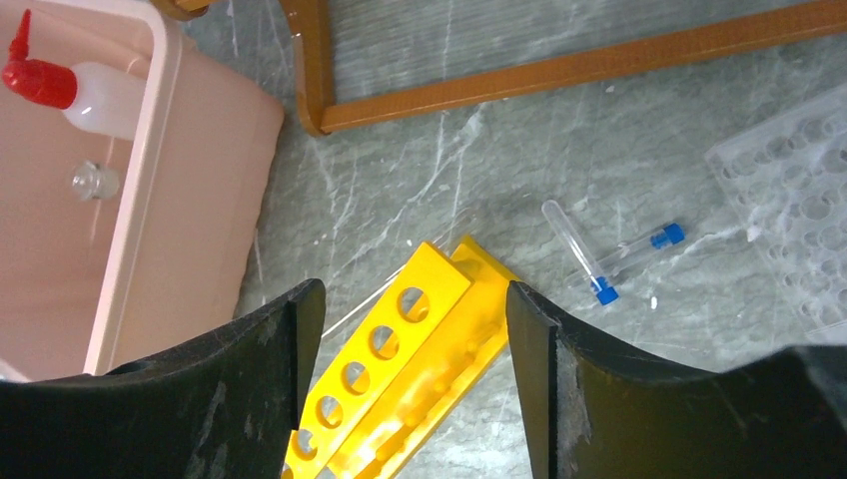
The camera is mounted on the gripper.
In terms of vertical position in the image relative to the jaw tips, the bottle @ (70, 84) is further up.
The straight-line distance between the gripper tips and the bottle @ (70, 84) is 14 in.
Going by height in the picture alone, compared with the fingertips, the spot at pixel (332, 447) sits lower.
